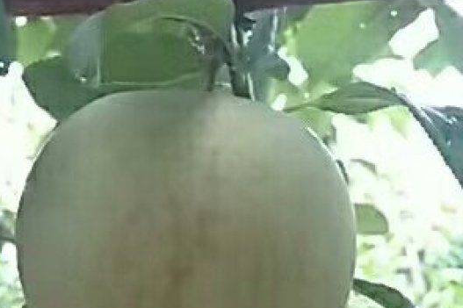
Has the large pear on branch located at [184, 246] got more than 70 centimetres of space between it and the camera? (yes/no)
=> No.
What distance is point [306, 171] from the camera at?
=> ~45.7 centimetres.
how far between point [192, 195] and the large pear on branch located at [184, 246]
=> ~1.0 centimetres.
